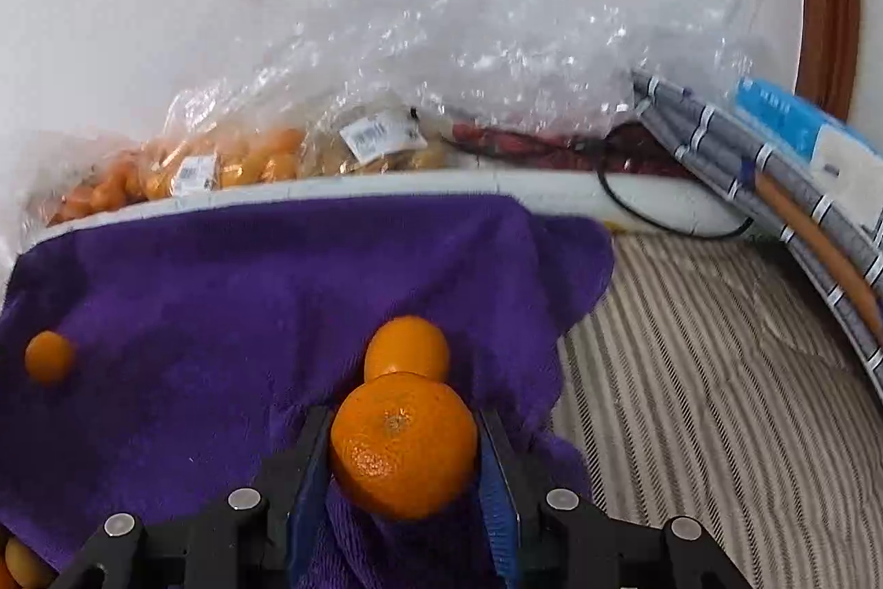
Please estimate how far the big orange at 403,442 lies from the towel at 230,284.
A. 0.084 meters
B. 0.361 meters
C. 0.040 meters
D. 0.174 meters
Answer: D
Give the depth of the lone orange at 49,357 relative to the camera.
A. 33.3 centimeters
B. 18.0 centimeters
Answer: B
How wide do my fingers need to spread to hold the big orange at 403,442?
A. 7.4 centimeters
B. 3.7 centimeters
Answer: B
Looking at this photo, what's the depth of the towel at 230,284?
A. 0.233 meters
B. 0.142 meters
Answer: A
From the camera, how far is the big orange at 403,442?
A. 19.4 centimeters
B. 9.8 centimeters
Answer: B
